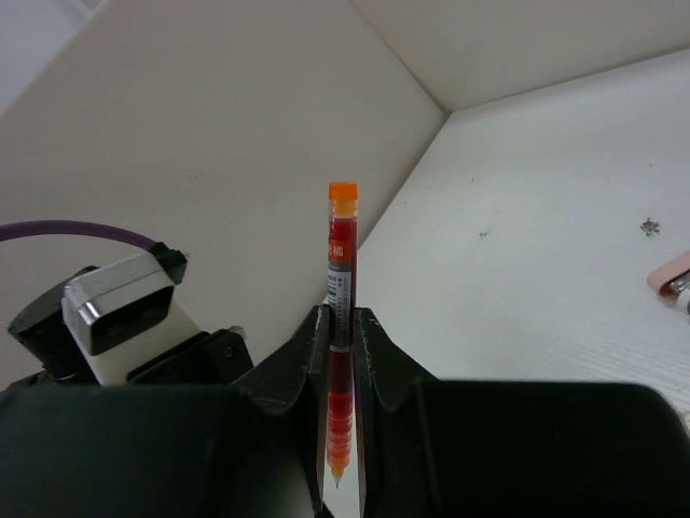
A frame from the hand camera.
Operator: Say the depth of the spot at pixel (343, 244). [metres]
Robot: It's 0.132 metres away.
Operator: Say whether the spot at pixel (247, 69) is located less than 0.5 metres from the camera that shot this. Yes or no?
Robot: no
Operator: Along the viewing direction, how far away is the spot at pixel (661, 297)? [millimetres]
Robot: Estimated at 348 millimetres.
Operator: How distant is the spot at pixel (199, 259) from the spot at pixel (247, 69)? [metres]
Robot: Close to 0.330 metres.
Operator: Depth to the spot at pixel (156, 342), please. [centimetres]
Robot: Approximately 22.9 centimetres.
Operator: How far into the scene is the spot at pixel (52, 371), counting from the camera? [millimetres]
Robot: About 266 millimetres from the camera.
